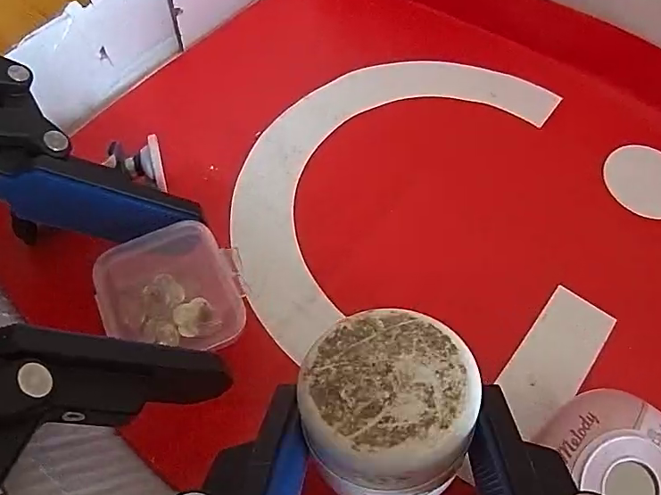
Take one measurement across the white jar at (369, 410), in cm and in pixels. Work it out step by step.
Real span: about 3.2 cm
Edges: (300, 410), (478, 410)
Apparent span = 478 - 300 = 178 px
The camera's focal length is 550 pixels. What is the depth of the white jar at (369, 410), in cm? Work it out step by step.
Depth = focal length * real span / apparent span = 550 * 3.2 / 178 = 9.9 cm
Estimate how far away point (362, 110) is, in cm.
18.9
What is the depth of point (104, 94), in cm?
19.0
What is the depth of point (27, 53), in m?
0.149
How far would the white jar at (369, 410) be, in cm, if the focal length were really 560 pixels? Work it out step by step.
Depth = focal length * real span / apparent span = 560 * 3.2 / 178 = 10.1 cm
